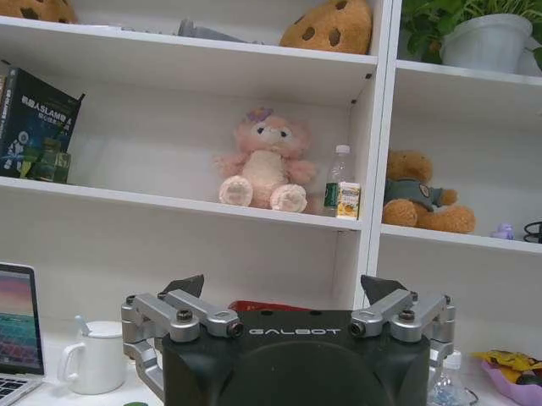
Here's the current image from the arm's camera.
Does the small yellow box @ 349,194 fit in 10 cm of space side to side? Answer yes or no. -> yes
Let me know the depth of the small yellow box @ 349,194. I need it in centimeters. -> Estimated at 69.7 cm.
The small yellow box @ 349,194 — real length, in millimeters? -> Roughly 75 mm at its longest.
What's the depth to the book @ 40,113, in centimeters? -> 82.4 cm from the camera.
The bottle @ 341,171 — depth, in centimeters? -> About 77.3 cm from the camera.
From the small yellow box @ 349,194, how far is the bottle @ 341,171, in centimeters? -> Roughly 9.4 cm.
